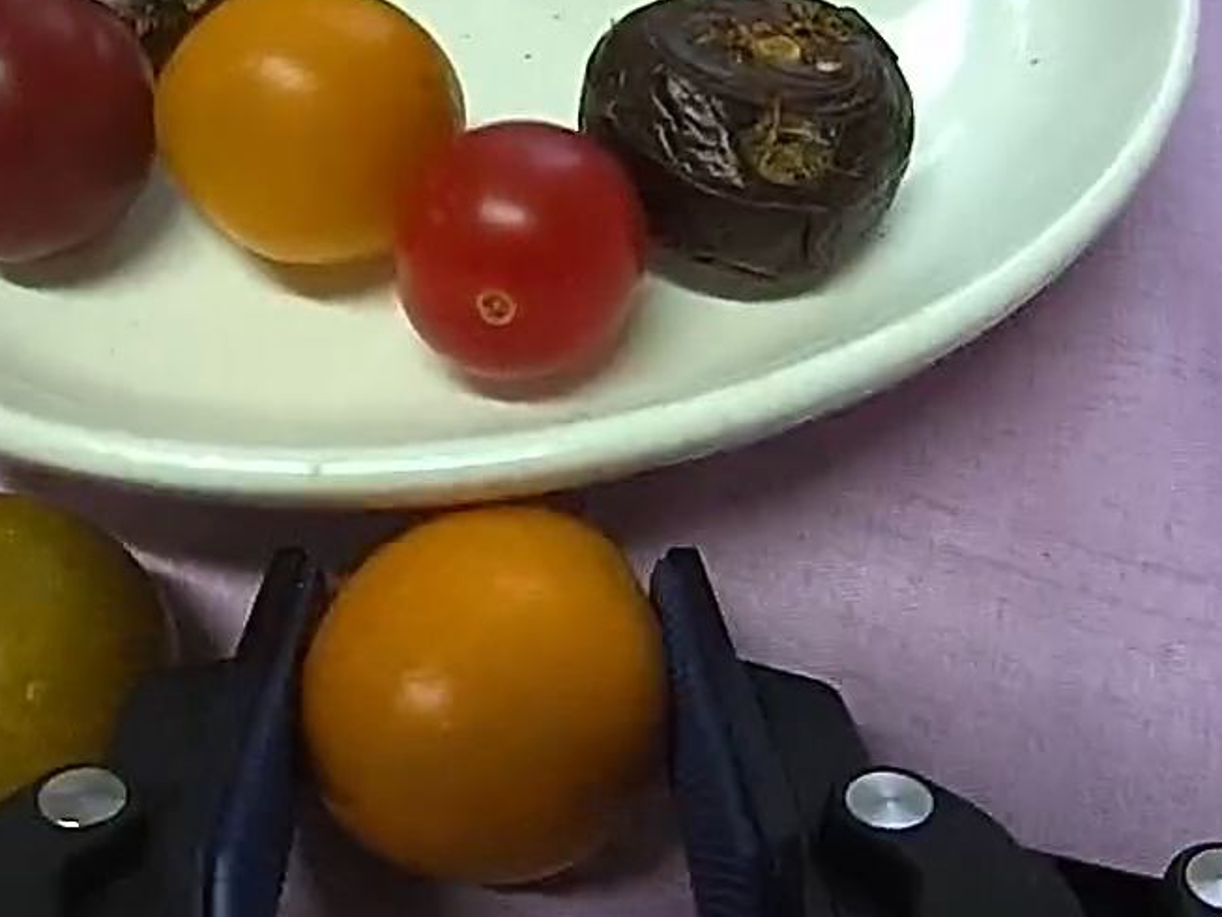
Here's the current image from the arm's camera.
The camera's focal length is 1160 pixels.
> Would panning the wrist camera slightly right bring the white oval plate seen at (1039, 8) nearer the image centre?
yes
> Cropping steadily from the left border, which object starts losing pixels first: the wrinkled dark-brown round fruit seen at (758, 118) or the large orange seen at (487, 700)?
the large orange
> For someone standing behind the camera and looking the same way, is the white oval plate seen at (1039, 8) to their right or left?
right
> To separate the large orange seen at (487, 700) from the wrinkled dark-brown round fruit seen at (758, 118) by inserting the gripper between them, on which side of the wrinkled dark-brown round fruit seen at (758, 118) does it enter in the image, left or right?
left
